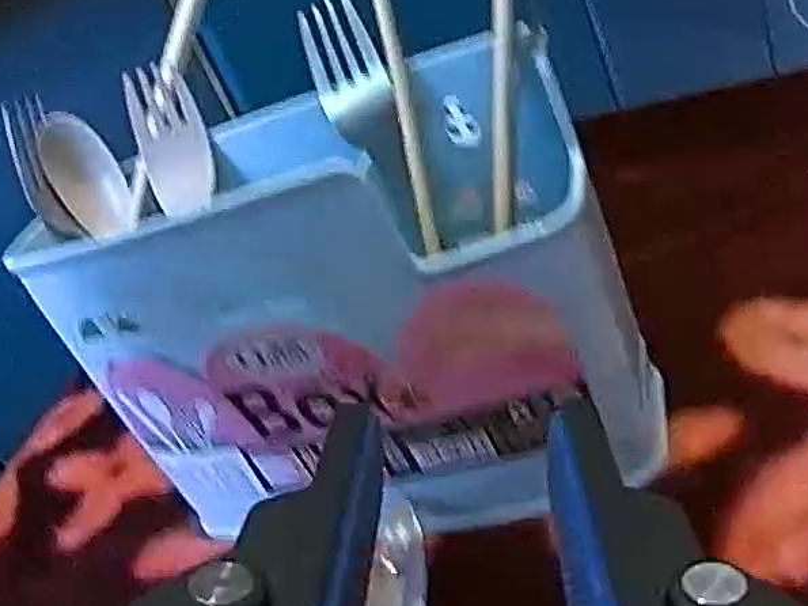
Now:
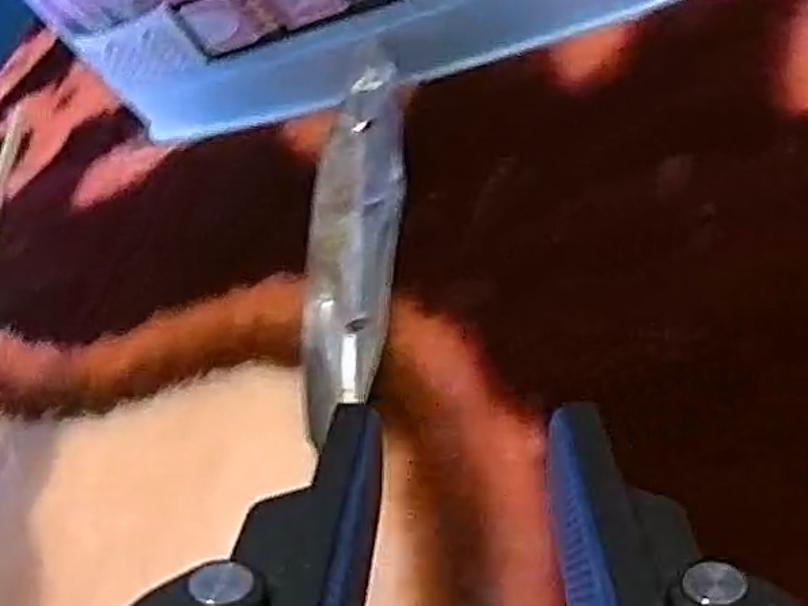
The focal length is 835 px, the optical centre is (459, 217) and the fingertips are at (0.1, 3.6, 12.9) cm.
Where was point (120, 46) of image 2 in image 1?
[192, 465]
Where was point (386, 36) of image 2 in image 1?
[414, 494]
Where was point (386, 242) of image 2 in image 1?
out of view
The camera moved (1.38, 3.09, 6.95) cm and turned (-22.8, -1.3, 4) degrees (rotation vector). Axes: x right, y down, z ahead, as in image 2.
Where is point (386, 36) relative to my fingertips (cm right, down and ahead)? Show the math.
Match in image 1: (414, 494)
Lens distortion: too large to triangulate
Depth ≈ 21.7 cm
Right of the camera = (x - centre x) × depth / focal length = (386 - 459) × 21.7 / 835 = -1.9 cm
Down from the camera = (y - centre y) × depth / focal length = (36 - 217) × 21.7 / 835 = -4.7 cm
From the fingertips = (right, down, depth) - fingertips = (-1.9, -4.7, 21.7) - (0.1, 3.6, 12.9) = (-2.0, -8.3, 8.8) cm
Between the fingers? no
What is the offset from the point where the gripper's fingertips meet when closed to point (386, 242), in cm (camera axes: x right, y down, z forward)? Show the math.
Match in image 1: out of view, so can't triangulate
Depth ≈ 18.4 cm
Right of the camera = (x - centre x) × depth / focal length = (386 - 459) × 18.4 / 835 = -1.6 cm
Down from the camera = (y - centre y) × depth / focal length = (242 - 217) × 18.4 / 835 = 0.6 cm
From the fingertips = (right, down, depth) - fingertips = (-1.6, 0.6, 18.4) - (0.1, 3.6, 12.9) = (-1.7, -3.0, 5.5) cm
Between the fingers? no
